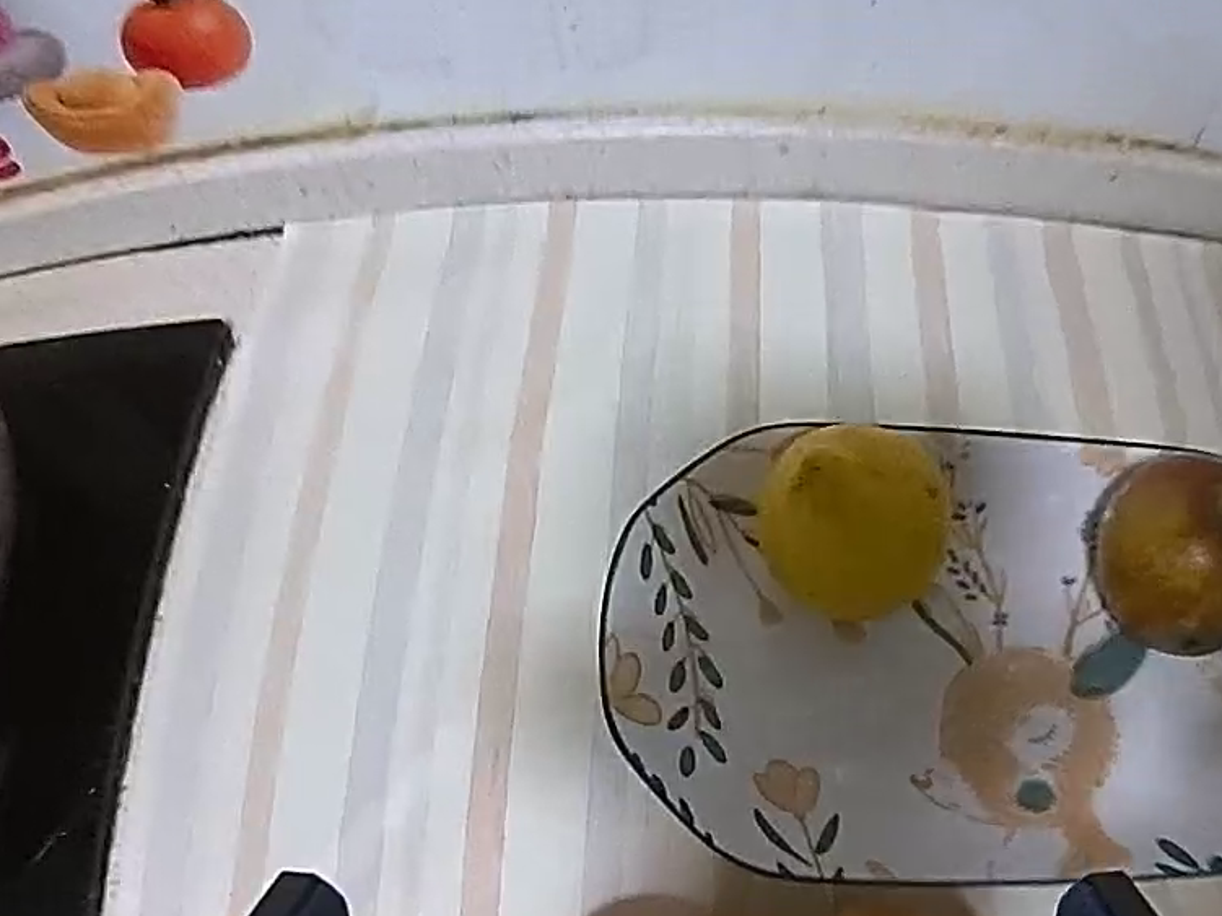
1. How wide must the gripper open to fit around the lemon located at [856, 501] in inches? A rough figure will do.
Around 2 in, I'd say.
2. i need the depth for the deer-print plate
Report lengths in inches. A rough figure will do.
13 in from the camera.
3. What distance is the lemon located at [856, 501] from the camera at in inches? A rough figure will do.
I'd say 11 in.
